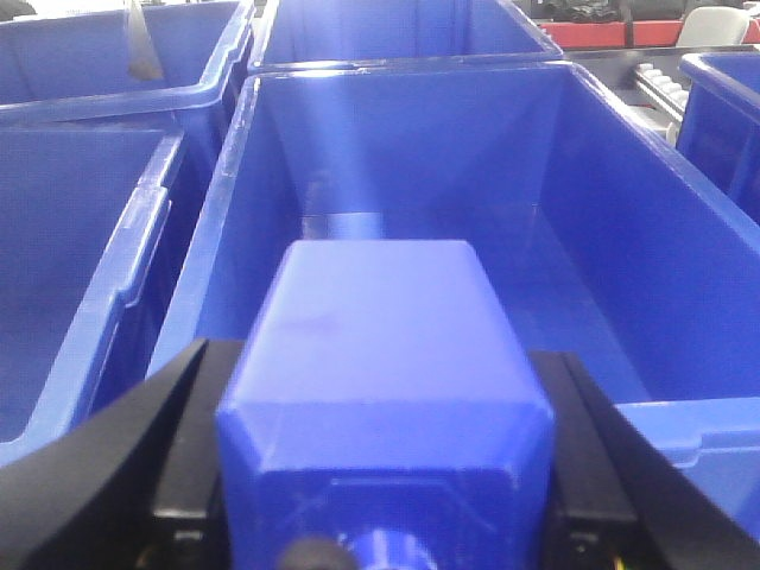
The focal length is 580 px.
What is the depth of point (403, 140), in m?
0.656
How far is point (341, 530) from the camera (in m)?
0.067
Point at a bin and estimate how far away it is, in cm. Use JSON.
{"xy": [616, 226], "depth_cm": 51.9}
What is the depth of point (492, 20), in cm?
87.3
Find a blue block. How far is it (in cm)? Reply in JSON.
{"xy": [380, 356], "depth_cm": 8.6}
